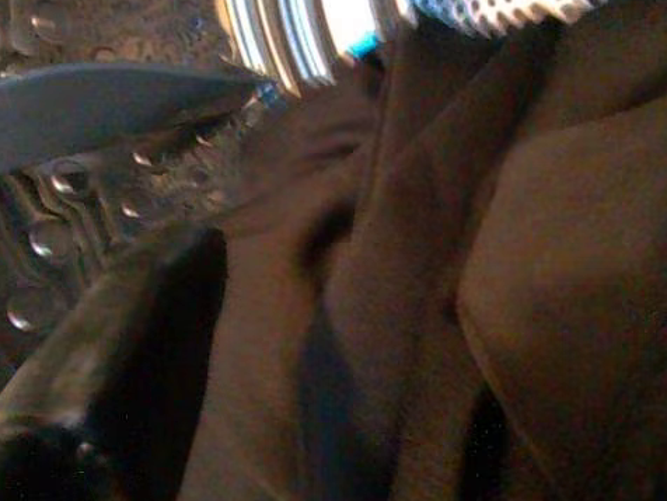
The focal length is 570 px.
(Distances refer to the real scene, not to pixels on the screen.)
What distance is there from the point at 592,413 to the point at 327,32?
0.458 m

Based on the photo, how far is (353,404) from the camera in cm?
8.7

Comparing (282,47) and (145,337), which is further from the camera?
(282,47)

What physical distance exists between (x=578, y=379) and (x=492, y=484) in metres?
0.019

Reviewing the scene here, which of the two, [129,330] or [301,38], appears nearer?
[129,330]

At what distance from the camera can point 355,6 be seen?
474mm

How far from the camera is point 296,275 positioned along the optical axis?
11.5 cm

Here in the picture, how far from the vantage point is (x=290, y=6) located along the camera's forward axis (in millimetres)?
475

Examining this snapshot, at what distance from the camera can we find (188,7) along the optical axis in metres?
0.435

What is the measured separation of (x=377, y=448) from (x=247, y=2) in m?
0.459

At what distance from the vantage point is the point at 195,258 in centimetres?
7.8

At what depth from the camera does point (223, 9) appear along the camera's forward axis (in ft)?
1.511

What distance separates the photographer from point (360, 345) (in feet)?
0.299

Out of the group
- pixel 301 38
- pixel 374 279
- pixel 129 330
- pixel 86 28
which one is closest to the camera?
pixel 129 330

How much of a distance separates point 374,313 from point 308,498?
0.095ft

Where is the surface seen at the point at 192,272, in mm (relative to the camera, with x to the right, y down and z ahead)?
(-19, 3, 76)

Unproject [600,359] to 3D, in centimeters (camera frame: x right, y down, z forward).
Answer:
(3.8, 1.5, 8.0)

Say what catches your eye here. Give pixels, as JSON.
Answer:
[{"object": "brown cloth", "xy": [549, 249]}]
